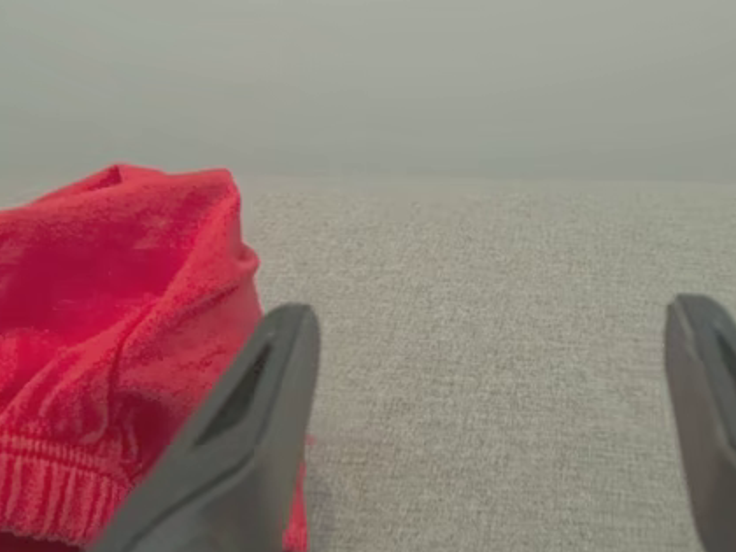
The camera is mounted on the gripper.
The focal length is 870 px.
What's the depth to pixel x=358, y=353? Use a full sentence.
In this image, the depth of pixel x=358, y=353 is roughly 32.3 cm.
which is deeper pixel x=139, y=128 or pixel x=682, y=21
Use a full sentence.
Looking at pixel x=139, y=128 and pixel x=682, y=21, the one further back is pixel x=139, y=128.
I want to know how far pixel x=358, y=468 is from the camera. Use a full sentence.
The depth of pixel x=358, y=468 is 27.0 cm.
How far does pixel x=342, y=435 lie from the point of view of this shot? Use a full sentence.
From where the picture was taken, pixel x=342, y=435 is about 28.5 cm away.
